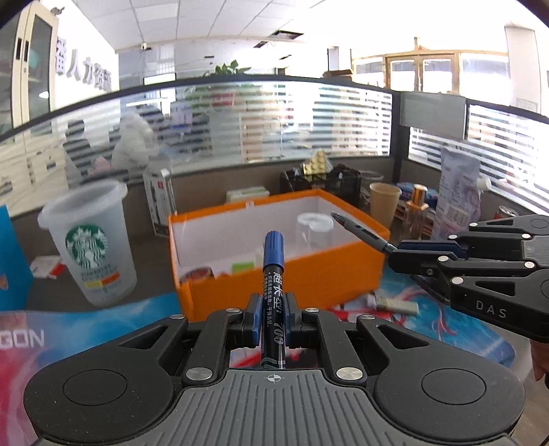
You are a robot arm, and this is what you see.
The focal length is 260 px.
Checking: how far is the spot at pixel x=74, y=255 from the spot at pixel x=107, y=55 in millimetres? 4402 millimeters
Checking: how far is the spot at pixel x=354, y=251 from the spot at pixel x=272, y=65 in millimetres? 5747 millimeters
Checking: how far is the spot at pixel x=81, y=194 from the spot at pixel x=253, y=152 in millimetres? 401 millimeters
